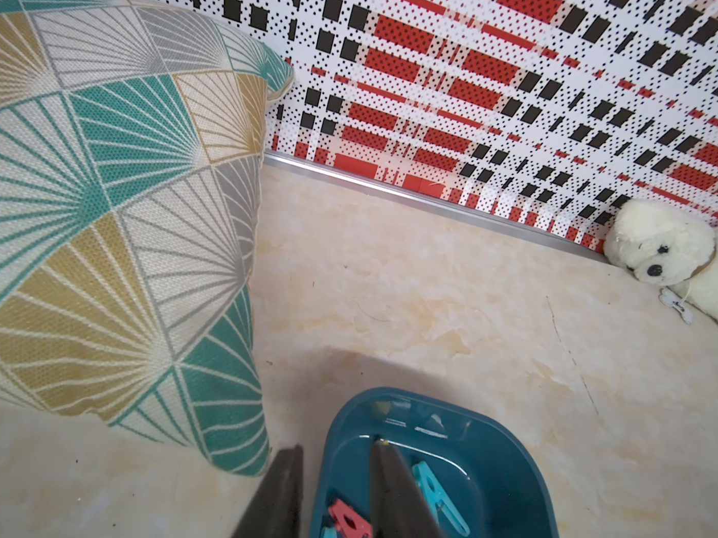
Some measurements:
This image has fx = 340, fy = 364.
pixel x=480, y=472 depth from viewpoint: 30 cm
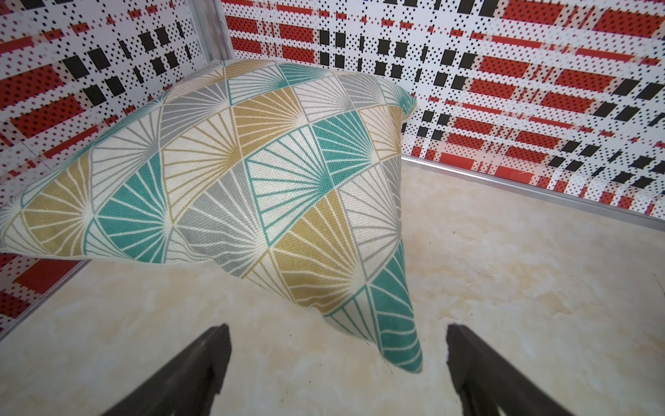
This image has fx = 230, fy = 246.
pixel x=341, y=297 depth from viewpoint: 18 cm
